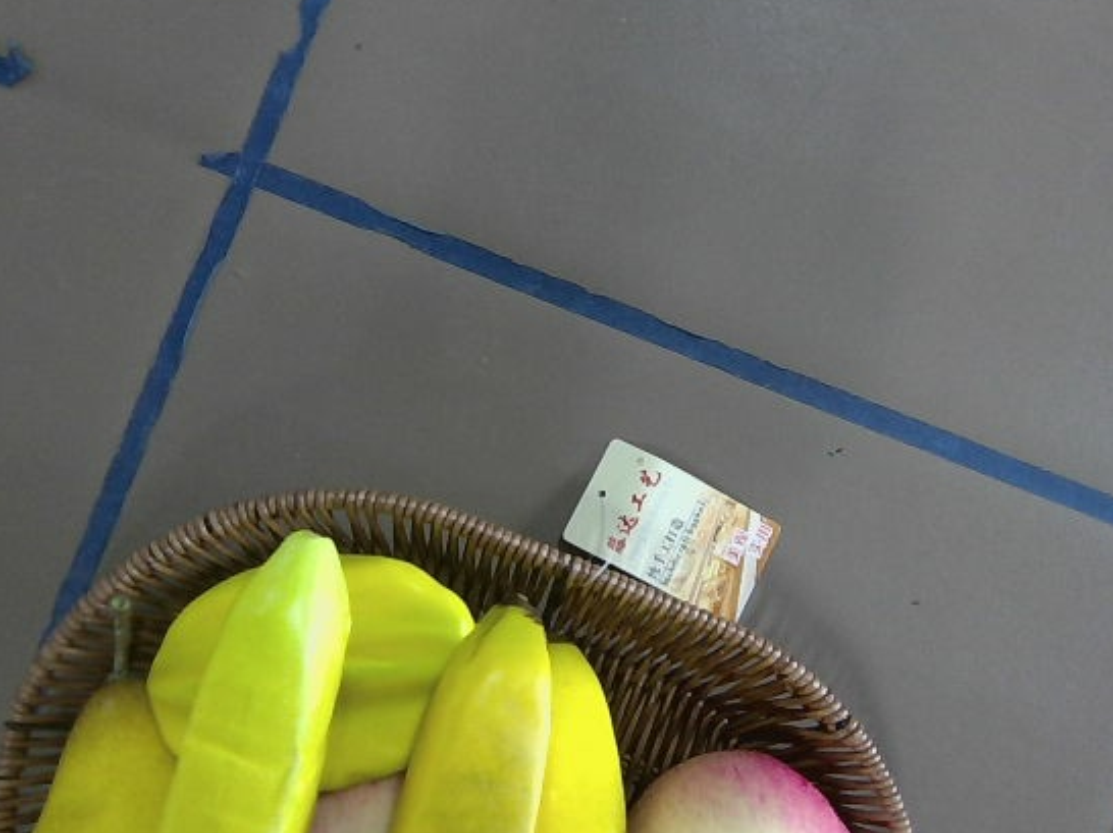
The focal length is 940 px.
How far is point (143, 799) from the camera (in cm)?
28.3
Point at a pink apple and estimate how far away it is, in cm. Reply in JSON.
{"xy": [728, 815], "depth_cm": 28.6}
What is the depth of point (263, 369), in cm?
35.0
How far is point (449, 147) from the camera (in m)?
0.352
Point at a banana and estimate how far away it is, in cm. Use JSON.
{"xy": [471, 795], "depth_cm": 25.6}
